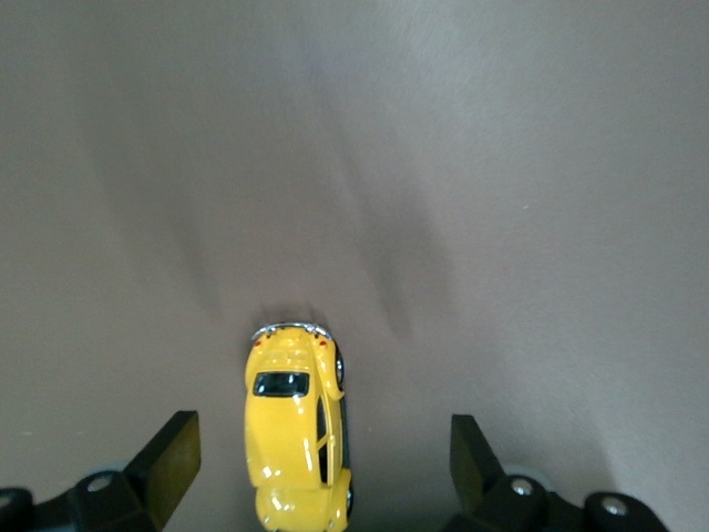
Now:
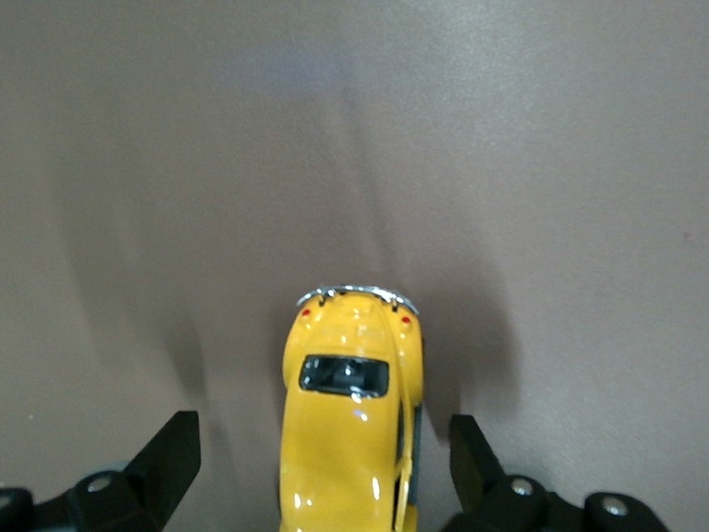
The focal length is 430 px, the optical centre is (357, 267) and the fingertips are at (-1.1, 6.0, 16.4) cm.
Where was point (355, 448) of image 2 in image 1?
[292, 433]
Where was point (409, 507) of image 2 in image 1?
[343, 470]
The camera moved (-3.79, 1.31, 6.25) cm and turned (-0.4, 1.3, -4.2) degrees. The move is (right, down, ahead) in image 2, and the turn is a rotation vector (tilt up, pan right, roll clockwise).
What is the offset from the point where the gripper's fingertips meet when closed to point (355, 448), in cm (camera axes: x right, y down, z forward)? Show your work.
Match in image 1: (292, 433)
Lens distortion: small
With the camera's turn undone = (292, 433) rotated by (0.4, -1.3, 4.2) degrees = (270, 425)
Parallax in x = 270 − 355 = -85 px
Pixels from centre = 270 − 357 = -87 px
Depth = (focal length × move right − pixels from centre × move ahead) / parallax = (430 × (-3.79) − (-87) × 6.25) / (-85) = (-1629.7 − (-543.75)) / (-85) = -1085.95 / (-85) = 12.8 cm
Right of the camera = (x − centre x) × depth / focal length = (355 − 357) × 12.8 / 430 = -0.1 cm
Down from the camera = (y − centre y) × depth / focal length = (448 − 267) × 12.8 / 430 = 5.4 cm
Offset = (right, down, depth) − fingertips = (-0.1, 5.4, 12.8) − (-1.1, 6.0, 16.4) = (1.0, -0.6, -3.6) cm
Between the fingers? maybe
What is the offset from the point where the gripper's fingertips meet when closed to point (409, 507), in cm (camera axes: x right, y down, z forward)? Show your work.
Match in image 1: (343, 470)
Lens distortion: small
With the camera's turn undone = (343, 470) rotated by (0.4, -1.3, 4.2) degrees = (319, 465)
Parallax in x = 319 − 409 = -90 px
Pixels from centre = 319 − 357 = -38 px
Depth = (focal length × move right − pixels from centre × move ahead) / parallax = (430 × (-3.79) − (-38) × 6.25) / (-90) = (-1629.7 − (-237.5)) / (-90) = -1392.2 / (-90) = 15.5 cm
Right of the camera = (x − centre x) × depth / focal length = (409 − 357) × 15.5 / 430 = 1.9 cm
Down from the camera = (y − centre y) × depth / focal length = (507 − 267) × 15.5 / 430 = 8.7 cm
Offset = (right, down, depth) − fingertips = (1.9, 8.7, 15.5) − (-1.1, 6.0, 16.4) = (3.0, 2.7, -0.9) cm
Between the fingers? no
